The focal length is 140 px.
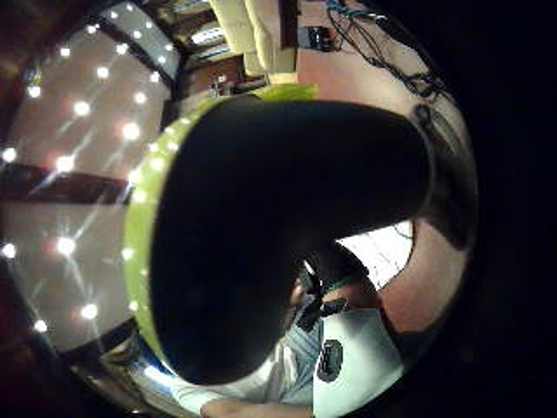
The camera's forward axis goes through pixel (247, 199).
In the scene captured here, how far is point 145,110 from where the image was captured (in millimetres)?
3407

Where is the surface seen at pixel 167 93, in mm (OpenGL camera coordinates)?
(-3424, 4651, -4273)

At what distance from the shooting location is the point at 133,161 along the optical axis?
10.542ft

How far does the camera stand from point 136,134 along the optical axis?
324.6cm

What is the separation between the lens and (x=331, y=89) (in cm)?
23.7

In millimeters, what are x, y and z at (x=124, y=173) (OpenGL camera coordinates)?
(-3511, 764, -2951)

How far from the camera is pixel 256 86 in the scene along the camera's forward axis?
3.798 m

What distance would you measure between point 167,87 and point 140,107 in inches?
81.21

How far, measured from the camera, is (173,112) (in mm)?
4251

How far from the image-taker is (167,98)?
433.2 cm

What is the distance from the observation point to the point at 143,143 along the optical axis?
353.9cm

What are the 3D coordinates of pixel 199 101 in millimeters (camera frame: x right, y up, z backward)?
(-1732, 3589, -4057)

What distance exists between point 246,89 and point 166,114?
328.0 cm

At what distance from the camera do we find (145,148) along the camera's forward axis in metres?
3.621

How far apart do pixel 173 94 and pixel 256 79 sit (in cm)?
356.2
